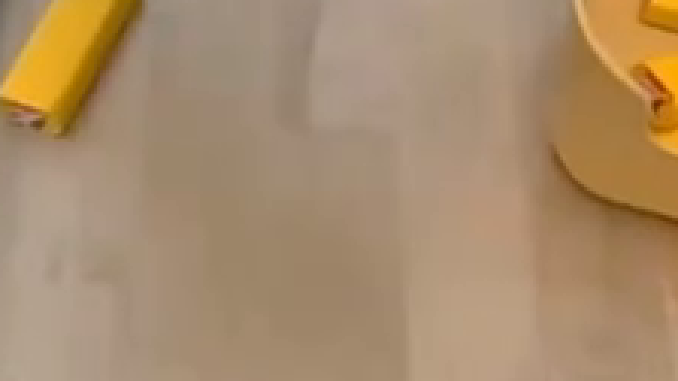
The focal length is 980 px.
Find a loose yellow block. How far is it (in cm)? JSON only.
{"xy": [68, 43], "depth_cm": 35.6}
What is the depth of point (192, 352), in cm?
32.3
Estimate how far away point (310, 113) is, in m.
0.370
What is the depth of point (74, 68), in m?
0.350
